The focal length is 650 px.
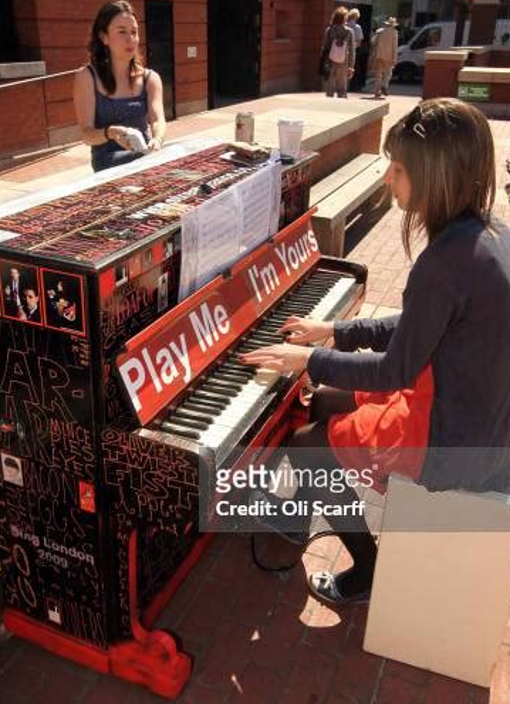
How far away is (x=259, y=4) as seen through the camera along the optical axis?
1765cm

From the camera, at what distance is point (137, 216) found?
244 cm

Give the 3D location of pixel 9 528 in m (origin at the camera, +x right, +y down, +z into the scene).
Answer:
(-0.99, 0.71, 2.61)

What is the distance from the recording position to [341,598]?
3.04 metres

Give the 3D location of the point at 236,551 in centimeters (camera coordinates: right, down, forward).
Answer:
(-10, 103, 337)

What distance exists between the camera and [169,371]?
7.83 ft

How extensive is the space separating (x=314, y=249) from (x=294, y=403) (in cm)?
93

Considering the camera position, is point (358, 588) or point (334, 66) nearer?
point (358, 588)

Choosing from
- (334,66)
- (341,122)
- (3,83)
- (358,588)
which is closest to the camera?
(358,588)

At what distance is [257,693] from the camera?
2.65 meters

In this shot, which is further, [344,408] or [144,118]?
[144,118]

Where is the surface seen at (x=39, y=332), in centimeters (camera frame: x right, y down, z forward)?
(-70, -6, 209)

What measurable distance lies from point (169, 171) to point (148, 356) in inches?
49.1

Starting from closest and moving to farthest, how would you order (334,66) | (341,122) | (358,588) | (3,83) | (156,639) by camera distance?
(156,639), (358,588), (341,122), (3,83), (334,66)

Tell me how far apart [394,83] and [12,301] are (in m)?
29.8

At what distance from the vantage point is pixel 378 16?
4435 cm

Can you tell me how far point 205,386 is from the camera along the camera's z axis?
8.34 ft

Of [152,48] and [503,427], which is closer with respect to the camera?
[503,427]

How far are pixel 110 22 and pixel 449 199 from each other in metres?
2.92

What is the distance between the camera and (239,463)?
2.30 metres

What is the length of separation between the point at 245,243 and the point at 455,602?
175 cm

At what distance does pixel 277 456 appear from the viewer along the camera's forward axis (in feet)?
12.5

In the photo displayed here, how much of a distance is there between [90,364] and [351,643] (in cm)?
177
